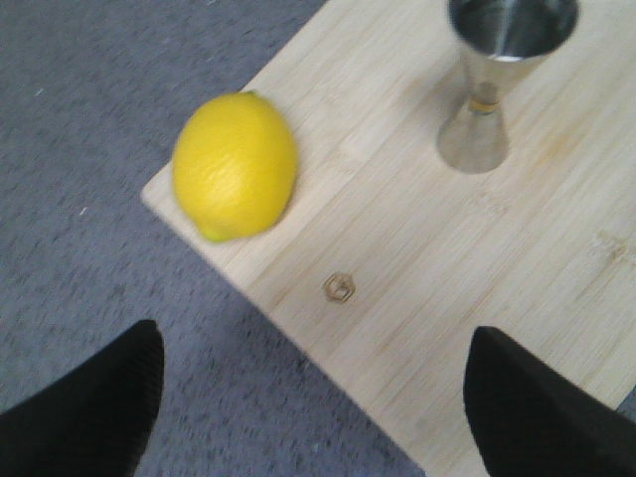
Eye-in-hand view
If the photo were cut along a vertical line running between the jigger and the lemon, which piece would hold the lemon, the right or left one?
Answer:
left
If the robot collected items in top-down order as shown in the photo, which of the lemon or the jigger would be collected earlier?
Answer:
the jigger
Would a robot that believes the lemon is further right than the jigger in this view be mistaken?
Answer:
yes
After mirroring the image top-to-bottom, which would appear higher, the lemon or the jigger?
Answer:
the lemon
